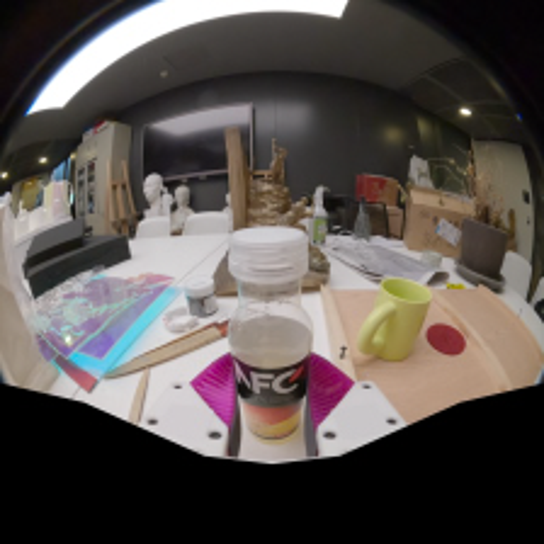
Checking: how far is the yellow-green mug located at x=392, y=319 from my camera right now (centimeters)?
22.4 centimetres
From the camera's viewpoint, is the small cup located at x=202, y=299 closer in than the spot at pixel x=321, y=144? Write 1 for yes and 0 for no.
1
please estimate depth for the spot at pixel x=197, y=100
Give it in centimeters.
187.9 centimetres
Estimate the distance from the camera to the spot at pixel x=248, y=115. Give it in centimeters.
192.9 centimetres
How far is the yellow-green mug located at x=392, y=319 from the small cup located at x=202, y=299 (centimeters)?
29.7 centimetres
